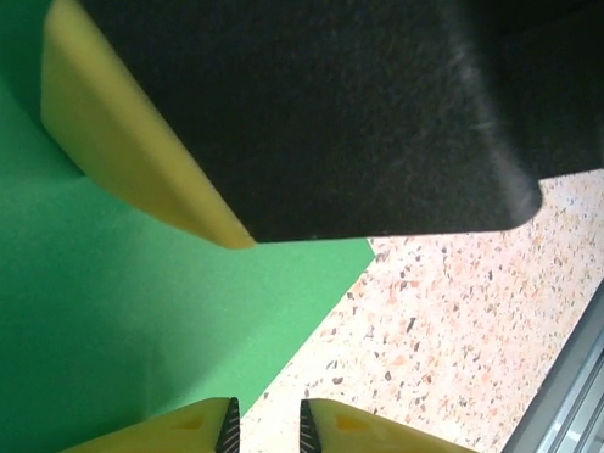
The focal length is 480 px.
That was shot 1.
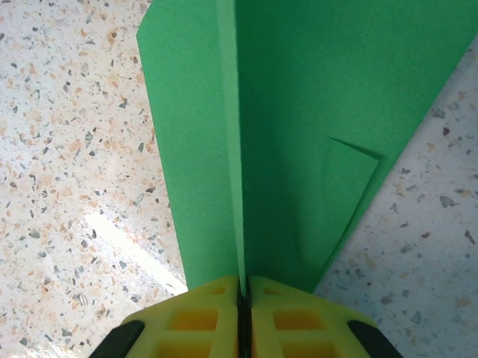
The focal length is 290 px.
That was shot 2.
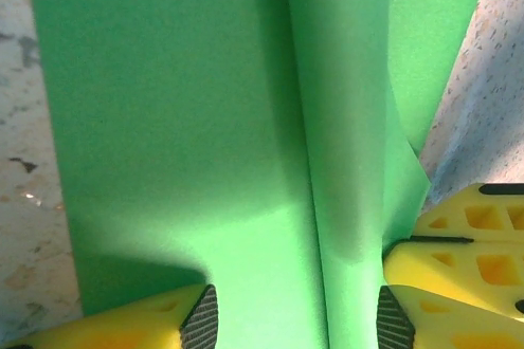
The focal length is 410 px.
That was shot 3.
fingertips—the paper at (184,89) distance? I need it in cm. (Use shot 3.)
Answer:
5.5 centimeters.
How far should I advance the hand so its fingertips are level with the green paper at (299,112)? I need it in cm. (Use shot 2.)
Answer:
2.1 centimeters.
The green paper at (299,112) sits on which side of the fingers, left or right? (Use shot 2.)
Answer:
Right.
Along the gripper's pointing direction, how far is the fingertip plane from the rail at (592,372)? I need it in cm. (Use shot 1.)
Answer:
13.8 centimeters.
